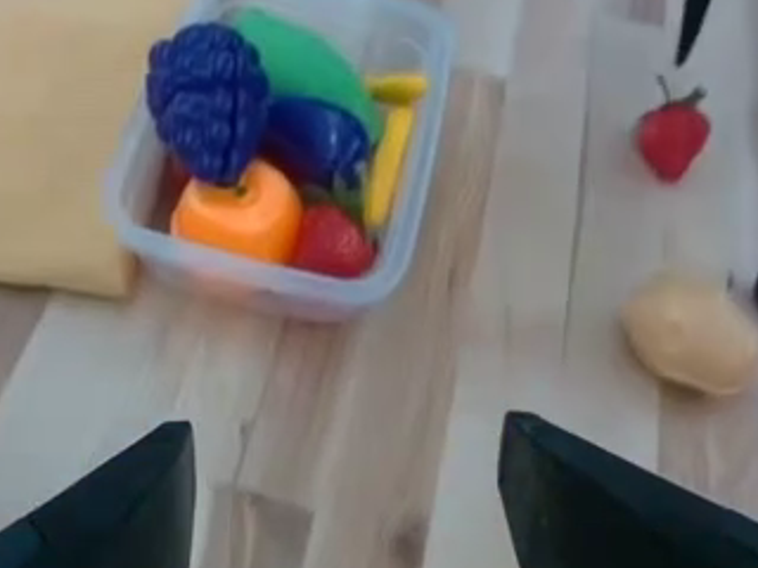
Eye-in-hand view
If someone looks at a mirrored copy of this photo, which side, right or left, should they search for the red toy strawberry seen at (673, 128)?
Answer: left
If the purple eggplant seen at (316, 143) tows the red toy strawberry seen at (673, 128) behind it, which way is the pair heading in the image, right or left?
Answer: left
